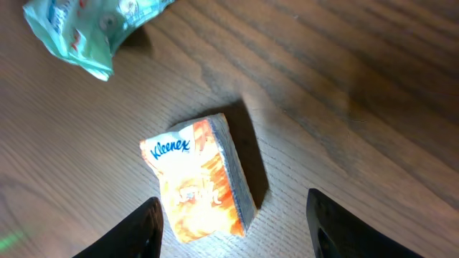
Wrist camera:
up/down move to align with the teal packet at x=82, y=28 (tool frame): up 68 mm
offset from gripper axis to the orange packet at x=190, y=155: left 21 mm, up 4 mm
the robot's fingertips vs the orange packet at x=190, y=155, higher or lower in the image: lower
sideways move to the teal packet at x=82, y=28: left 81 mm
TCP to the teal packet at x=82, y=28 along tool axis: 67 mm
